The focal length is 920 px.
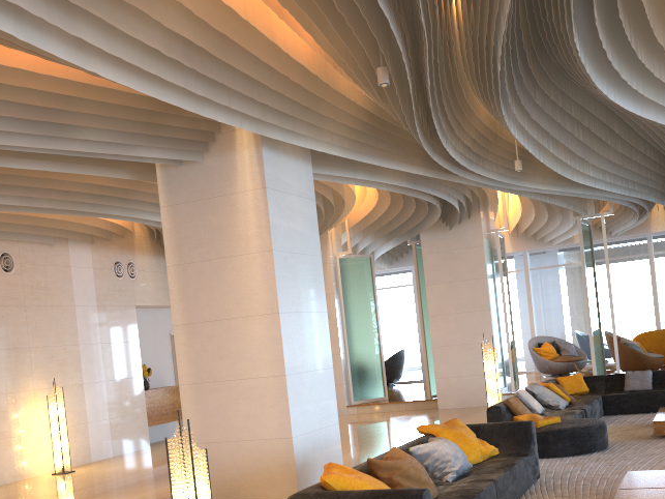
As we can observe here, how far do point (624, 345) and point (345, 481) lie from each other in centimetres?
1470

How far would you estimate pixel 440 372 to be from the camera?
1826cm

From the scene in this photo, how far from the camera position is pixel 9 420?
13.1 metres

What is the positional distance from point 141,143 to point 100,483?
5.15 m

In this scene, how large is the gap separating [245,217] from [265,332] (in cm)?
117

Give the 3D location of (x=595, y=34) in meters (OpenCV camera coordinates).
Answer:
(2.32, -1.88, 8.51)

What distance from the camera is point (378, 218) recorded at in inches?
739

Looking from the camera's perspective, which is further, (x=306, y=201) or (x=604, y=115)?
(x=604, y=115)

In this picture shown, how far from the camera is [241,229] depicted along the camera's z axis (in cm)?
930

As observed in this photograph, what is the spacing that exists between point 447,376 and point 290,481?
31.6ft

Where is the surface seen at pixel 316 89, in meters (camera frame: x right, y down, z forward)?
(-0.15, -1.48, 8.81)

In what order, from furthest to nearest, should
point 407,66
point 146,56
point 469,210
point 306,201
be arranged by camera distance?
point 469,210, point 306,201, point 407,66, point 146,56

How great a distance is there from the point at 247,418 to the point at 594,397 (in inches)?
258

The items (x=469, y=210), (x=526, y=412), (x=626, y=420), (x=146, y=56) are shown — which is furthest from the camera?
(x=469, y=210)

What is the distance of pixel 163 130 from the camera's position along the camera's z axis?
8964mm

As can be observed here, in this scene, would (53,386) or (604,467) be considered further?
(53,386)

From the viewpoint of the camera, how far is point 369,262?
20.2 m

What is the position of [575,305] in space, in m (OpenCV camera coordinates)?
(6.51, 1.53, 24.85)

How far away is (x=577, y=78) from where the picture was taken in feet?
30.5

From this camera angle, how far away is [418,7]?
640cm

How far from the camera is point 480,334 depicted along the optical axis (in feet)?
59.1

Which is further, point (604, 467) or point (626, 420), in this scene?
point (626, 420)

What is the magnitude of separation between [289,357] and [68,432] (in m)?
6.64
